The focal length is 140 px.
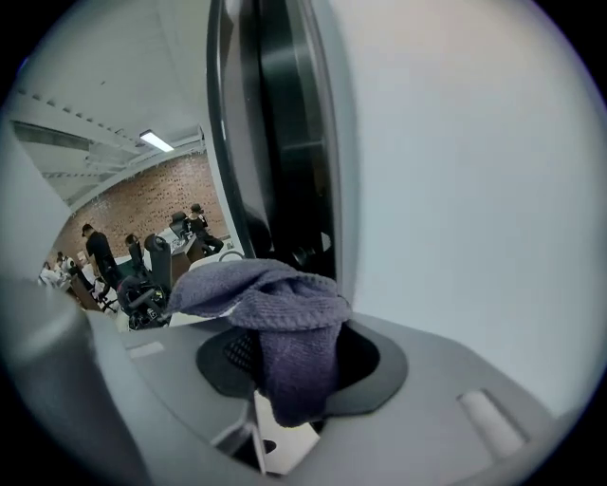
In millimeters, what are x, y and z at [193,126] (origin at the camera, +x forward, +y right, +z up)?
(2063, -2264, 2304)

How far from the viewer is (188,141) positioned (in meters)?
2.320

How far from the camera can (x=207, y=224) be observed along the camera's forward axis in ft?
8.553

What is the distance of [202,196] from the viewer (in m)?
3.098

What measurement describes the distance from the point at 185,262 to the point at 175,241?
0.637 metres

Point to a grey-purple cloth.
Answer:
(274,304)

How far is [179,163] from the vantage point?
2.571 meters

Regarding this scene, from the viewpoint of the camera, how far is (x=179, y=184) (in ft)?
8.985

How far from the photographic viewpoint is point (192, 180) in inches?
112.42

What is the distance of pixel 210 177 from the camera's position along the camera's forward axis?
9.977ft

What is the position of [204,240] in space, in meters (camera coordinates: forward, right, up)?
(2.284, -1.791, -0.041)

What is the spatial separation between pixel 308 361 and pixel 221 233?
4.194 m

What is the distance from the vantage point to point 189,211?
3044 millimetres
